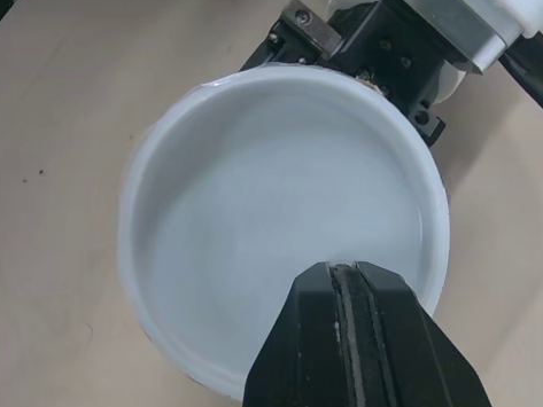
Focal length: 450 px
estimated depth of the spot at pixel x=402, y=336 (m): 0.06
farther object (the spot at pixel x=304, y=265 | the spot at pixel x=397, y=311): spot at pixel x=304, y=265
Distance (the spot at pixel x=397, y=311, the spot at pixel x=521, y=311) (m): 0.21
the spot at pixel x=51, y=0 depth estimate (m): 0.24
